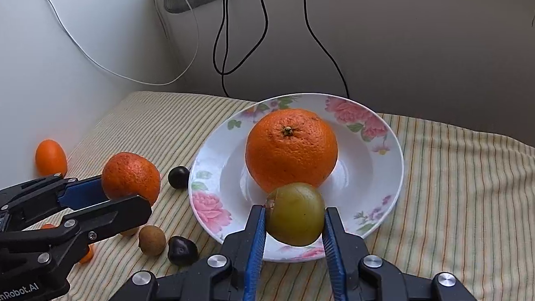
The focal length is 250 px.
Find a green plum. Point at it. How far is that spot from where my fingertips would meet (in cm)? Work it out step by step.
Where the fingertips would meet: at (293, 219), depth ≈ 12.9 cm
Green plum: at (296, 214), depth ≈ 10.7 cm
Ahead = object depth − fingertip depth = 10.7 − 12.9 = -2.2 cm
Right of the fingertips ≈ 0.1 cm
Down from the fingertips ≈ -0.9 cm
Total distance = √(ahead² + right² + down²) = √((-2.2)² + 0.1² + (-0.9)²) = 2.4 cm
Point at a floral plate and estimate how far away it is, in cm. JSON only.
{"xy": [387, 154], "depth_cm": 19.4}
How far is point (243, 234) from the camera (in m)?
0.095
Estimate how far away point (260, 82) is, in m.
0.482
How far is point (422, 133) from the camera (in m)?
0.239
